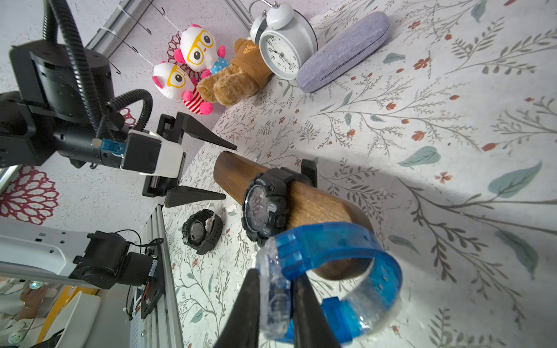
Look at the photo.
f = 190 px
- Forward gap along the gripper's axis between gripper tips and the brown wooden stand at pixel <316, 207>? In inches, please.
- 2.0 inches
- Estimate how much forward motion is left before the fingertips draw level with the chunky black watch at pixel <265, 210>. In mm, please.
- 62 millimetres
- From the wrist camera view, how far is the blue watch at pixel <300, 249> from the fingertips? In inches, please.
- 1.0 inches
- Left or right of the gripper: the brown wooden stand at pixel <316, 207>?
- Right
